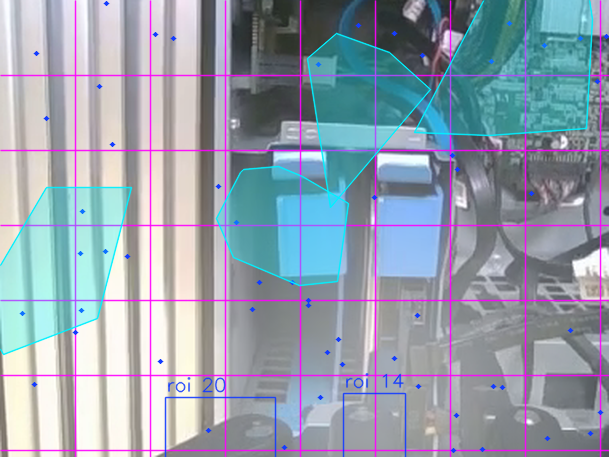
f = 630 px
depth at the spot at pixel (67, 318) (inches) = 15
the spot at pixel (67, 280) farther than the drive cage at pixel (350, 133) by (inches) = 7
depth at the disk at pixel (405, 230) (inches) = 8
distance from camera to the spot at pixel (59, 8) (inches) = 13
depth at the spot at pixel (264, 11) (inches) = 8
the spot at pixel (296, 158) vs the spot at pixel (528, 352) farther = spot at pixel (528, 352)
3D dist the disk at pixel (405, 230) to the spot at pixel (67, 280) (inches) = 9
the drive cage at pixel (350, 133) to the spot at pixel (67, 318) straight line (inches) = 10
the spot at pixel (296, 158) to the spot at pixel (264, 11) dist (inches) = 2
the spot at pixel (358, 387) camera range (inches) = 10
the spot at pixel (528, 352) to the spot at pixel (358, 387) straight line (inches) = 3
